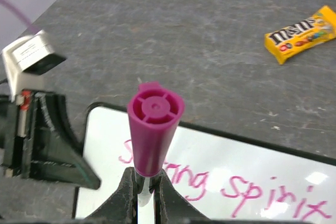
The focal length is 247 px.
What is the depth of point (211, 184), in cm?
24.4
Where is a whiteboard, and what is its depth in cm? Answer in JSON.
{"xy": [303, 163], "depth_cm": 21.1}
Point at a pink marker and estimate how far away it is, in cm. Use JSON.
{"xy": [153, 134], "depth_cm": 6.3}
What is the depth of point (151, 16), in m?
0.534
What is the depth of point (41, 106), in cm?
26.4
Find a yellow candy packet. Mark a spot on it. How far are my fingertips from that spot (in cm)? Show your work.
Where the fingertips would meet: at (146, 175), depth ~ 14.9 cm
Yellow candy packet: at (307, 33), depth ~ 41.6 cm
Ahead = object depth - fingertip depth = 41.6 - 14.9 = 26.7 cm
Right of the fingertips ~ 27.2 cm
Down from the fingertips ~ -21.0 cm
Distance = sqrt(ahead**2 + right**2 + down**2) = sqrt(26.7**2 + 27.2**2 + (-21.0)**2) = 43.5 cm
